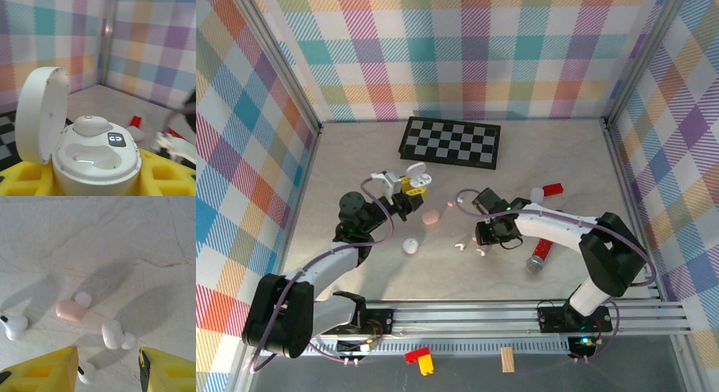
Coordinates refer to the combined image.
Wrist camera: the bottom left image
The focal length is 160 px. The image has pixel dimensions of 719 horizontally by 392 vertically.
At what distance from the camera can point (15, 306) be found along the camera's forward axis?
5.40 inches

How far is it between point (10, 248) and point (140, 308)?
0.110 m

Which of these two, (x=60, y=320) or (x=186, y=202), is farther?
(x=60, y=320)

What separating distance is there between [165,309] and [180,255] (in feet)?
0.127

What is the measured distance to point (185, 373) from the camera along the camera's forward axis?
6.6cm

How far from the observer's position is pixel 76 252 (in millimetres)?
118

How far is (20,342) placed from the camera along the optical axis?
144mm

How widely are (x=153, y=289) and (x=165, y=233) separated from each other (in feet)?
0.123

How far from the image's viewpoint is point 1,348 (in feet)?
0.490

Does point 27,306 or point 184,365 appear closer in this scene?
point 184,365

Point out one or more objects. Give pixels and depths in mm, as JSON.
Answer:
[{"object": "white stemless earbud", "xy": [115, 336], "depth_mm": 118}, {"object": "pale pink earbud", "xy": [71, 310], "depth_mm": 113}]

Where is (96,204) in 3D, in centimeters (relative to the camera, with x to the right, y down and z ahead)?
(-0.1, -6.1, 10.8)

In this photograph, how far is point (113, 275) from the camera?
0.379ft

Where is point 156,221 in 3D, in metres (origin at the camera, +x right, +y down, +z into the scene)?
(0.038, -0.047, 0.103)

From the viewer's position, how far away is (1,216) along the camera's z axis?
124mm

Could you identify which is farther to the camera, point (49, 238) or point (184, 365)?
point (49, 238)

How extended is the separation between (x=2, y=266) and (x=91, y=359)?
0.343 feet

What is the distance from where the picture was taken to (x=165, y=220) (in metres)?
0.102
